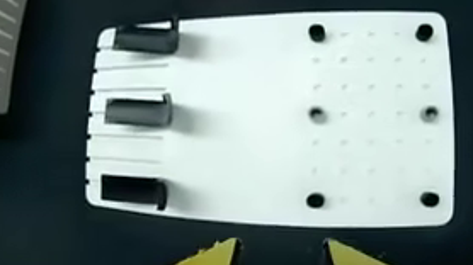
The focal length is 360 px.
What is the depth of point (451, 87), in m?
0.246
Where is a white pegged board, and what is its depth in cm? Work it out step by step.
Pixel: (378, 121)
Edge pixels: (269, 16), (269, 225)
Size in the image = 225 - 16 = 209 px
True size ≈ 15.8 cm
Depth = focal length · true size / size in the image = 360 · 15.8 / 209 = 27.2 cm
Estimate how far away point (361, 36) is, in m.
0.259
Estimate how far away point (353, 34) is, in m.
0.261
